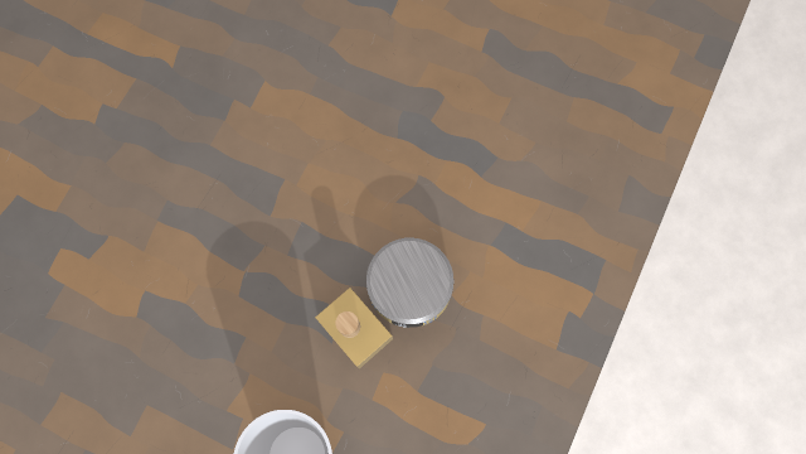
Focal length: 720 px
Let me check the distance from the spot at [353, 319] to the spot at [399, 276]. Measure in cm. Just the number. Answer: 6.7
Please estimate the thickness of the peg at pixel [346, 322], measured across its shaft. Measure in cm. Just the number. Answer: 2.1
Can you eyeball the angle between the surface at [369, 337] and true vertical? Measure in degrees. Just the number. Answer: 90
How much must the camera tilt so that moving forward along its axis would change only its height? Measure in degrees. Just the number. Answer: 15
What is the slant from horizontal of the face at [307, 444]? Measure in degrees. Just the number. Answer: 0
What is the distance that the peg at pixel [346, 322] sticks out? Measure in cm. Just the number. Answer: 3.0
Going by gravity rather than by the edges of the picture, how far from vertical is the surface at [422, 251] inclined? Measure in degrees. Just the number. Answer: 89
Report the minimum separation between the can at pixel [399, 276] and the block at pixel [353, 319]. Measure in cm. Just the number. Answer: 0.6
